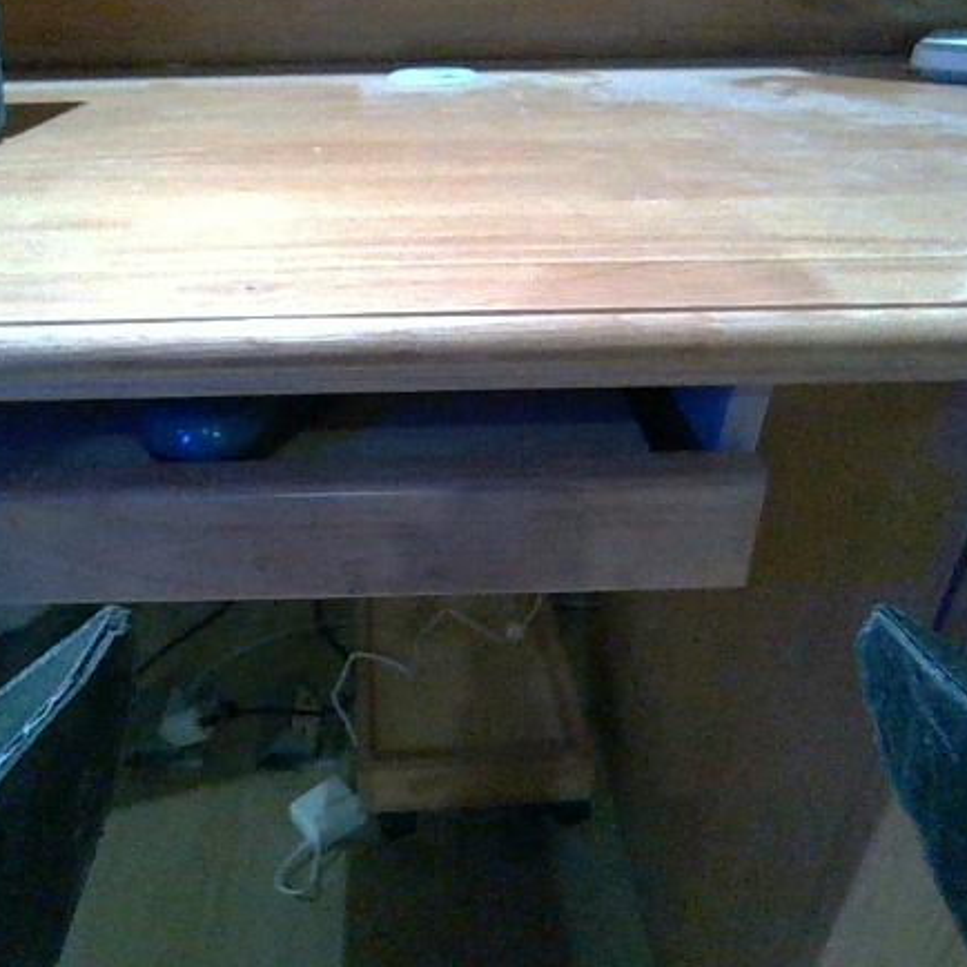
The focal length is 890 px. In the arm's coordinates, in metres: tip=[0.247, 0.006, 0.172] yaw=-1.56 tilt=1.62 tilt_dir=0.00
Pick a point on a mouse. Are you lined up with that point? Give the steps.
Mouse: at (212, 431)
Spot straight below the gripper: (485, 844)
Offset right in the image: about -0.079 m
Offset up in the image: about 0.191 m
Image right, in the arm's axes = (cos(yaw), sin(yaw)) = (cos(-1.56), sin(-1.56)) = (0.011, -1.000)
Image up, in the arm's axes = (-sin(yaw), cos(yaw)) = (1.000, 0.011)
Move = offset right * image right + offset up * image up = -0.079 * (0.011, -1.000) + 0.191 * (1.000, 0.011) = (0.190, 0.081) m
Target = tip + move = (0.247, 0.006) + (0.190, 0.081) = (0.437, 0.087) m
Distance to move = sqrt(0.190^2 + 0.081^2) = 0.207 m
Lined up (within 0.02 m)? 0.207 >= 0.02, so no
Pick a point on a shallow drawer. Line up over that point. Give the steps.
Shallow drawer: at (241, 533)
Spot straight below the gripper: (485, 844)
Offset right in the image: about -0.072 m
Offset up in the image: about 0.182 m
Image right, in the arm's axes = (cos(yaw), sin(yaw)) = (cos(-1.56), sin(-1.56)) = (0.011, -1.000)
Image up, in the arm's axes = (-sin(yaw), cos(yaw)) = (1.000, 0.011)
Move = offset right * image right + offset up * image up = -0.072 * (0.011, -1.000) + 0.182 * (1.000, 0.011) = (0.181, 0.074) m
Target = tip + move = (0.247, 0.006) + (0.181, 0.074) = (0.428, 0.080) m
Distance to move = sqrt(0.181^2 + 0.074^2) = 0.196 m
Already lined up (within 0.02 m)? 0.196 >= 0.02, so no
